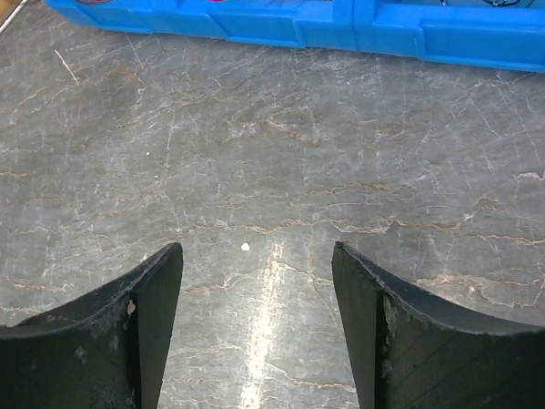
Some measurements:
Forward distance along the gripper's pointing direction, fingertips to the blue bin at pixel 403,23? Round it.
13cm.

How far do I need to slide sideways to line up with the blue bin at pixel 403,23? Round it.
Looks like 9cm to the right.

